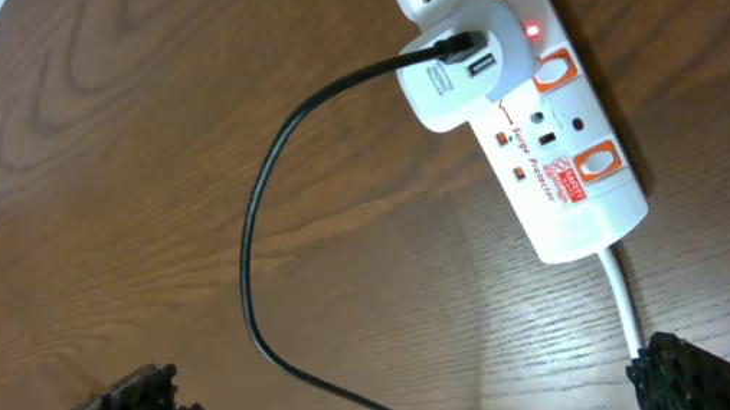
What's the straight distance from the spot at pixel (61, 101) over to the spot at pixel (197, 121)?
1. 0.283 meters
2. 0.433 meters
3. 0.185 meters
3

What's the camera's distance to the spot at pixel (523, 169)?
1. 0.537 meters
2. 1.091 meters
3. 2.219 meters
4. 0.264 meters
4

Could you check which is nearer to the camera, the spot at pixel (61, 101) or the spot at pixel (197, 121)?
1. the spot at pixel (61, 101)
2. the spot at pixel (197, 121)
2

